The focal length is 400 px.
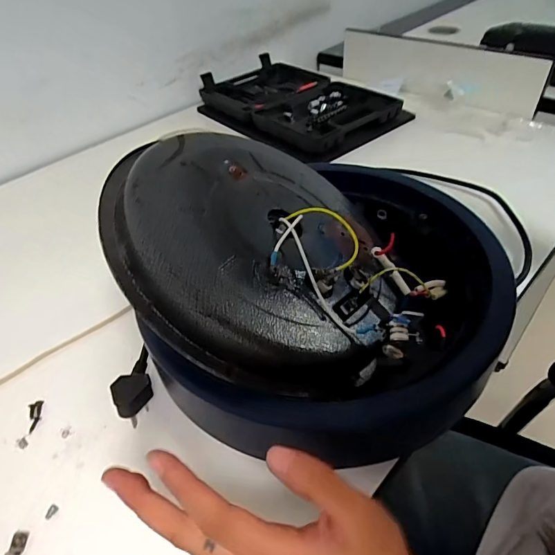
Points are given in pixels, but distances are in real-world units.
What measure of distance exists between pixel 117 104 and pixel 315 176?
504 millimetres

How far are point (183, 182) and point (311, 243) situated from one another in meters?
0.11

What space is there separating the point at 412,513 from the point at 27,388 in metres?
0.42

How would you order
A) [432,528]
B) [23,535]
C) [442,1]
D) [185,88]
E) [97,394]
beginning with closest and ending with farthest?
[23,535] < [97,394] < [432,528] < [185,88] < [442,1]

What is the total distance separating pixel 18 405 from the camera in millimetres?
356

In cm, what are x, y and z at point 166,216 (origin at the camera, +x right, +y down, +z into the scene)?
(-7.3, -4.0, 26.7)

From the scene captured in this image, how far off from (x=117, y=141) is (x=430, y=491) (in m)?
0.73

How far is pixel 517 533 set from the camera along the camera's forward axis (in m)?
0.40

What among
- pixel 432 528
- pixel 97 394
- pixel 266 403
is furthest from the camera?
pixel 432 528

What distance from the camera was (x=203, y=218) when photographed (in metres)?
0.28

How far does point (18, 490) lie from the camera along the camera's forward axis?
304mm

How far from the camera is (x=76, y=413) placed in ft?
1.14

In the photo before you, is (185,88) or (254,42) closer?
(185,88)

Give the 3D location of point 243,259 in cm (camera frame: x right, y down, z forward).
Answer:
(-2.3, -1.2, 27.4)

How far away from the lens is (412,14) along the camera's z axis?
1252 mm

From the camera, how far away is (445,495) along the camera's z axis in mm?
451

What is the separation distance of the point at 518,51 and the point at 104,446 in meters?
0.80

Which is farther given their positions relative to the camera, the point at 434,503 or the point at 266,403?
the point at 434,503

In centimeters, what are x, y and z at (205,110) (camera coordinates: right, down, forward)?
(-14.1, -32.8, 79.4)

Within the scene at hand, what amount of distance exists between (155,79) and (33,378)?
60.2 cm

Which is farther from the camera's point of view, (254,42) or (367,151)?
(254,42)

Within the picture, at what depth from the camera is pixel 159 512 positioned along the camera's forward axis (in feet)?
0.65

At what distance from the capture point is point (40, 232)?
51.8cm
